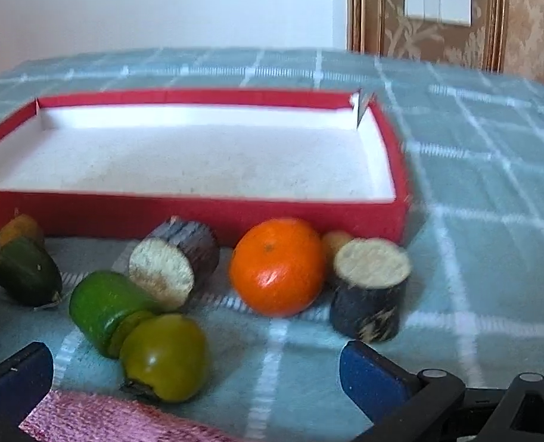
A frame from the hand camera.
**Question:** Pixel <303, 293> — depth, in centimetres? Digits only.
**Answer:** 19.2

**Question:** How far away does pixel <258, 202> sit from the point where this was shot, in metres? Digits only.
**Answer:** 0.224

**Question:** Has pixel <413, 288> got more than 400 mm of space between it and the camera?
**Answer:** nope

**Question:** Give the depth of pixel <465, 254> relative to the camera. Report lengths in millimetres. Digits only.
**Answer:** 250

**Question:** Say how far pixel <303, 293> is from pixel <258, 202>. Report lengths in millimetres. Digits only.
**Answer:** 56

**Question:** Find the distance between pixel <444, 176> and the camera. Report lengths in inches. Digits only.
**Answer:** 13.3

